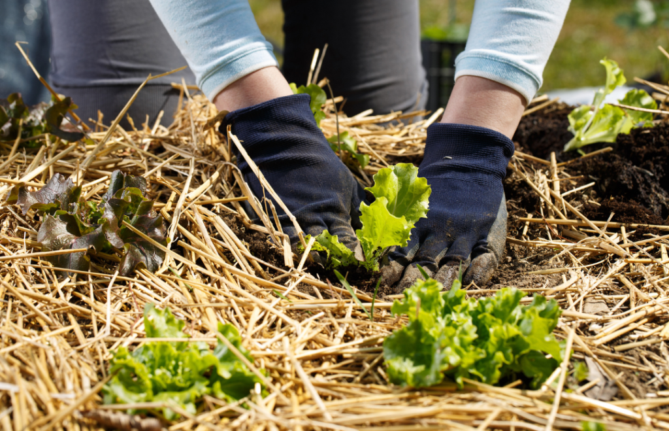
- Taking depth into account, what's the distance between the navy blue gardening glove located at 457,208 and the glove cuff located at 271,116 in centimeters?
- My estimate is 20 cm.
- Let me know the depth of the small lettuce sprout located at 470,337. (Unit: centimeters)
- 35 cm from the camera.
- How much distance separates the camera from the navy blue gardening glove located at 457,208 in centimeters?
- Its depth is about 50 cm.
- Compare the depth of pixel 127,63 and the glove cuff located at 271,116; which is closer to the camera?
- Should be the glove cuff located at 271,116.
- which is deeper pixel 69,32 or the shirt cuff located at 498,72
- Pixel 69,32 lies farther out.
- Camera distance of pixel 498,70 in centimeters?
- I'd estimate 51 cm.
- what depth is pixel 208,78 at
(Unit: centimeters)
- It's about 53 cm away.
